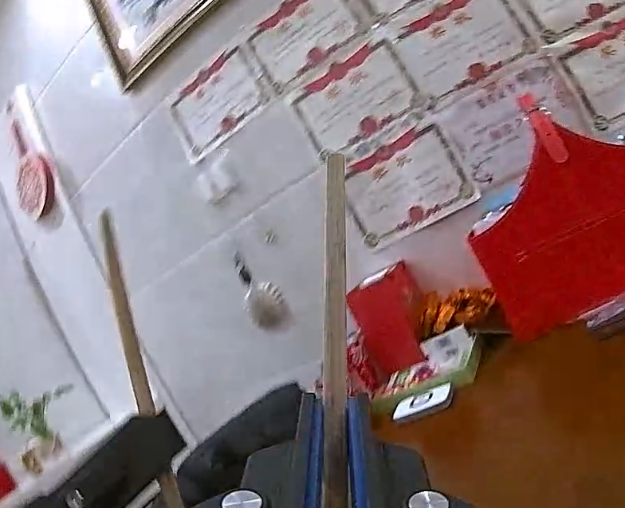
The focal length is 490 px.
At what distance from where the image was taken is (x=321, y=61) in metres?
1.027

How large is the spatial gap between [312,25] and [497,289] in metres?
0.687

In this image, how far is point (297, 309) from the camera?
1.194 metres

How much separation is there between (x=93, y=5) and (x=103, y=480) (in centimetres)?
150.7

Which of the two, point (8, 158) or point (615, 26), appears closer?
point (615, 26)

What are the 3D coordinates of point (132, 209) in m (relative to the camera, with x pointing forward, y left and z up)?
(1.363, 0.523, 0.134)

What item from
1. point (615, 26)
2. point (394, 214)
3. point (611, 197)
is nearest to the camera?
point (611, 197)

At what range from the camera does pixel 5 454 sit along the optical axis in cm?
110.6

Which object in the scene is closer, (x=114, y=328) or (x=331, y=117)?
(x=331, y=117)

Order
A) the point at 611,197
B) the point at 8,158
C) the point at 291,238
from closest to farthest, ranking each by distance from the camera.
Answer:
the point at 611,197 < the point at 291,238 < the point at 8,158

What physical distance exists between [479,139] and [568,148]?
10.75 inches

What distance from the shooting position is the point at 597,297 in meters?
0.706

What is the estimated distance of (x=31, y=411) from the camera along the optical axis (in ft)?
4.081

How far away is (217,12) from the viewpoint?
1.105m

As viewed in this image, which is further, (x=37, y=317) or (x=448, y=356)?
(x=37, y=317)

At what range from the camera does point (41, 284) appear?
160.1 centimetres

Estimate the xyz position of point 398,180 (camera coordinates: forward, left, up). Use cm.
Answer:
(101.7, -18.0, 15.5)

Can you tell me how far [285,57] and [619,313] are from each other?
0.862 m

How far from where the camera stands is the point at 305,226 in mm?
1134

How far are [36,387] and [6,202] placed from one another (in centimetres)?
70.3

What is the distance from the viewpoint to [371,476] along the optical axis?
8.6cm

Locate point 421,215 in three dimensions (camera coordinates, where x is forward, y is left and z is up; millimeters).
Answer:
(1012, -227, 82)

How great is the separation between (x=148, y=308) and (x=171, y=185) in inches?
15.46
